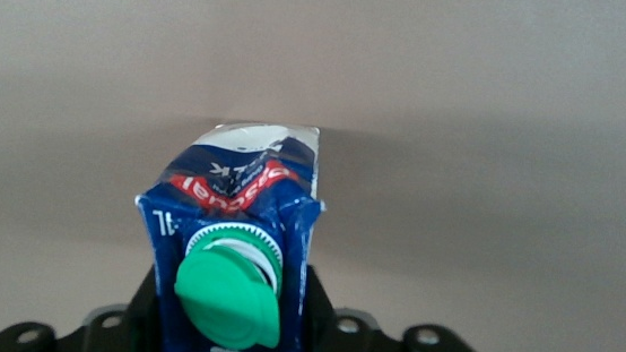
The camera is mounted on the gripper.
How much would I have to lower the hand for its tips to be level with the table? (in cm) 15.8
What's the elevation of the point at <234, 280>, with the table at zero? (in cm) 19.8
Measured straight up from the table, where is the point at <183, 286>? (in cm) 19.5
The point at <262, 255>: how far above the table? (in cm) 19.4
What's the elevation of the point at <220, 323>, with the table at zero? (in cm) 19.7
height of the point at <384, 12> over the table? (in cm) 0.0
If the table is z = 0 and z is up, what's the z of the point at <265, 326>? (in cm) 20.0
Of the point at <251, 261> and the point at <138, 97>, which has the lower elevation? point at <138, 97>
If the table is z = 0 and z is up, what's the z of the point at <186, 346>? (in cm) 19.3
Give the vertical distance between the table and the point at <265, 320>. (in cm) 20.0
